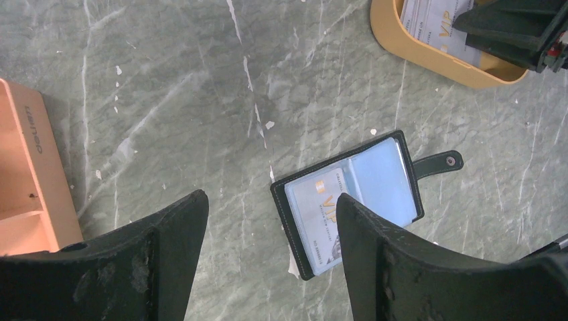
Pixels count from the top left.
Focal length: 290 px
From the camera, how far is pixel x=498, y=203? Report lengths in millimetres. 370 millimetres.
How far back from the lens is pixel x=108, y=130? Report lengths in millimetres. 224 millimetres.
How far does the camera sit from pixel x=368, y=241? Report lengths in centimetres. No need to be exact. 9 centimetres.
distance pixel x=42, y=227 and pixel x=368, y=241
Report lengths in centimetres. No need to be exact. 23 centimetres.
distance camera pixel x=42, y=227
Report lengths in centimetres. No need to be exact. 20 centimetres.
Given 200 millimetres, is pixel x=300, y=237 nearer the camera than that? No.
